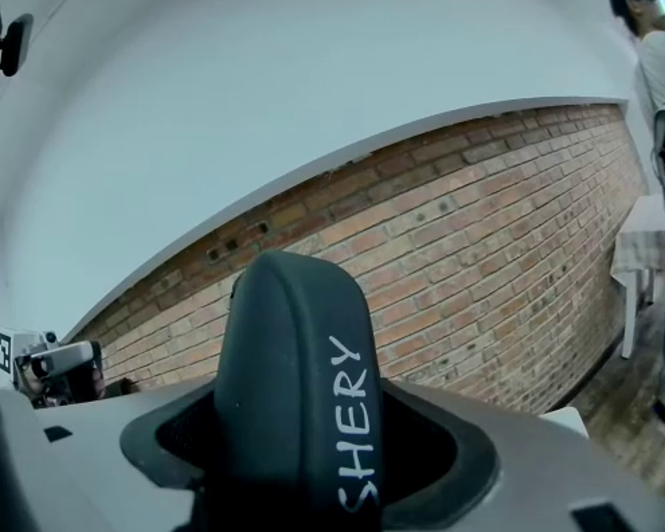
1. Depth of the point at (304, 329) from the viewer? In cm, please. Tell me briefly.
Estimated at 7.5 centimeters.
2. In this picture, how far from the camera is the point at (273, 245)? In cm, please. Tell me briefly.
Around 60.4 centimeters.
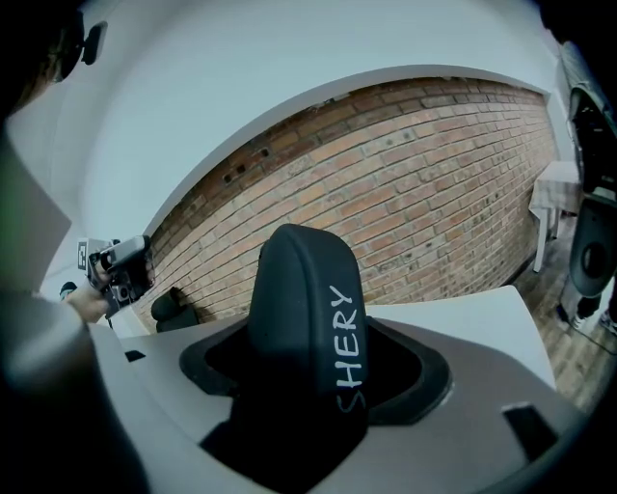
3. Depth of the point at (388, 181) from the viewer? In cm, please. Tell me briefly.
Estimated at 49.1 centimeters.
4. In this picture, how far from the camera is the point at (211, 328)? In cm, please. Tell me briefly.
Around 7.6 centimeters.
